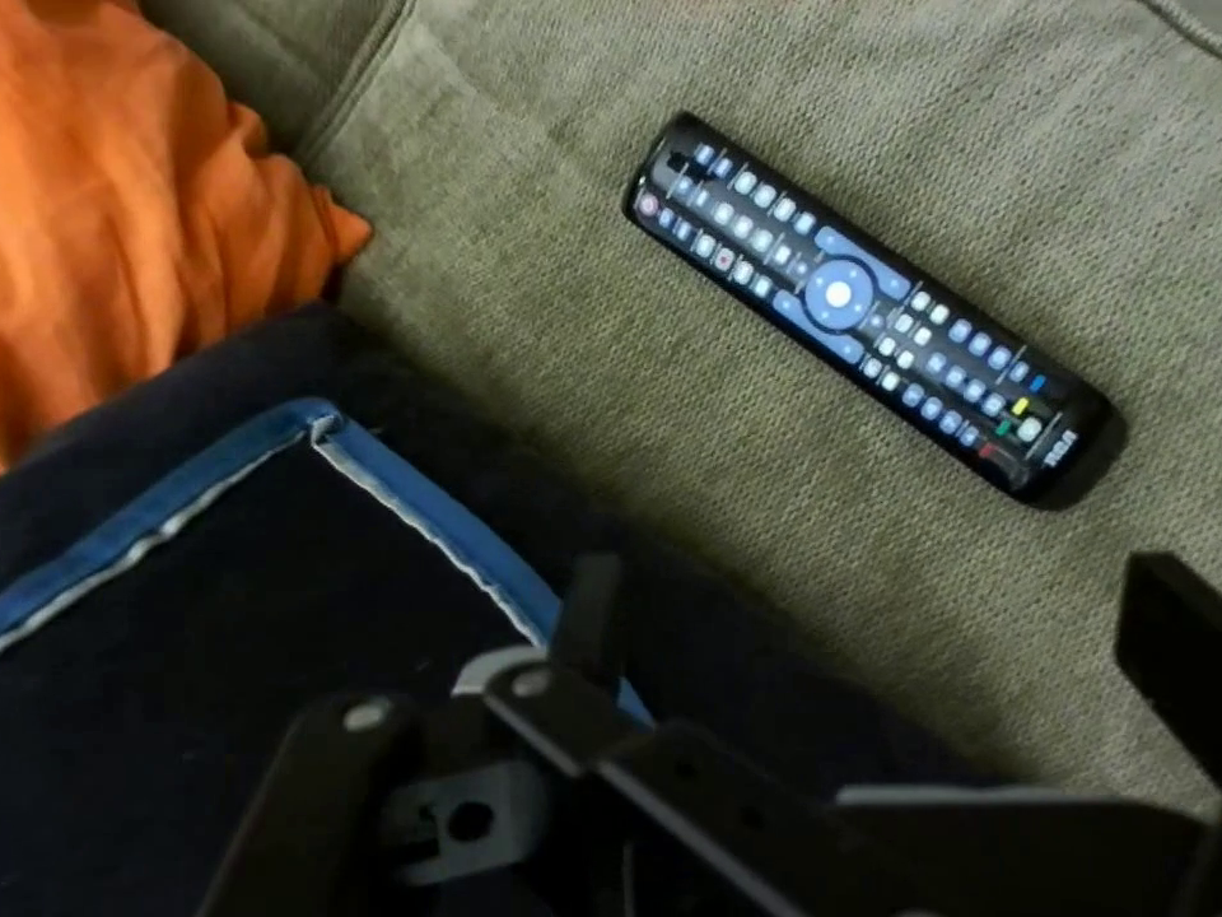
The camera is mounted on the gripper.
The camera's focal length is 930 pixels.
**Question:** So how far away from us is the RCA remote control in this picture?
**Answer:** ~33.0 centimetres.

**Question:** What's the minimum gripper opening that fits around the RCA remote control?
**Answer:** ~4.0 centimetres.

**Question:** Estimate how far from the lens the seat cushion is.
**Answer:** ~32.0 centimetres.

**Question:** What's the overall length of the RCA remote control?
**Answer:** ~19.1 centimetres.

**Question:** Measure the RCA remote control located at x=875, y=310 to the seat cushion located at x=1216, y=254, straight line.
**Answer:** ~11.7 centimetres.

